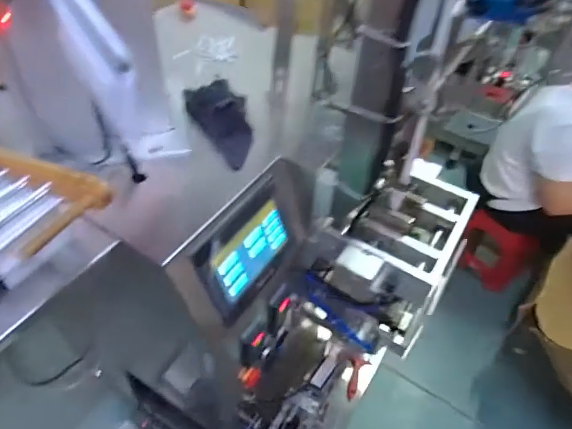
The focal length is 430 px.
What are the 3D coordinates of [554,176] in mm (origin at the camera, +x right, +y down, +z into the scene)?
(799, -114, 1320)

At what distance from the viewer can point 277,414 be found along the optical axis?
101.6cm

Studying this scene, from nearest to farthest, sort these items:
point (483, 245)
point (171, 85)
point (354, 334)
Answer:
1. point (171, 85)
2. point (354, 334)
3. point (483, 245)

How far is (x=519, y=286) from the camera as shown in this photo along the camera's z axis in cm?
157.2

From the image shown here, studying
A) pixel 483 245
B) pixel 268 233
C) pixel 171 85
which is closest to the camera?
pixel 268 233

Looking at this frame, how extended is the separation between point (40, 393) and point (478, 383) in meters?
1.401

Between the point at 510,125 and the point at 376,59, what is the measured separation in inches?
44.04

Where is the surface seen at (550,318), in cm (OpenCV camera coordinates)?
(79.5, 31.4, 133.3)

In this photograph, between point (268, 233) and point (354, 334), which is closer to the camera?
point (268, 233)

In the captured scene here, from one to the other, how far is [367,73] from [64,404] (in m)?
1.321

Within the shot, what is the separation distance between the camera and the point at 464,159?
206.8cm

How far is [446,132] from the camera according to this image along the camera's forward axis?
209.4cm

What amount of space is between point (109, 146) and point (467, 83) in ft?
5.805

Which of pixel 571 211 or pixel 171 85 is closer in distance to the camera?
pixel 171 85

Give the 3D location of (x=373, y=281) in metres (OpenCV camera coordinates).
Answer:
(0.153, 0.118, 0.764)

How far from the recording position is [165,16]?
1007 millimetres

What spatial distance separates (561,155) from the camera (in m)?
1.287

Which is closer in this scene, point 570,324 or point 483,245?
point 570,324

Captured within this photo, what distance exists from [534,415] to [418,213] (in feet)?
2.913

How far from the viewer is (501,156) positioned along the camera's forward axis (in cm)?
150.6

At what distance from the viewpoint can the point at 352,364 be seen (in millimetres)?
1314

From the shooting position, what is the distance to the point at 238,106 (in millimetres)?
738

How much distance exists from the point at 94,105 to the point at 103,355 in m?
1.018
